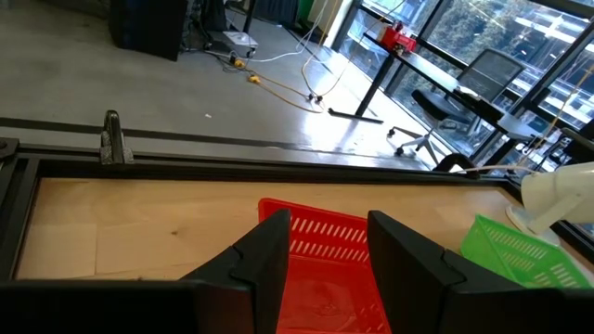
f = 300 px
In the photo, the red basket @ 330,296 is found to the right of the gripper.
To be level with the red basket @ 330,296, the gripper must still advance 12.4 cm.
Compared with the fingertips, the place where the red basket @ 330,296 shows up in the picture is lower.
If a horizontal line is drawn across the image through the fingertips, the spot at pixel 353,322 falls below it.
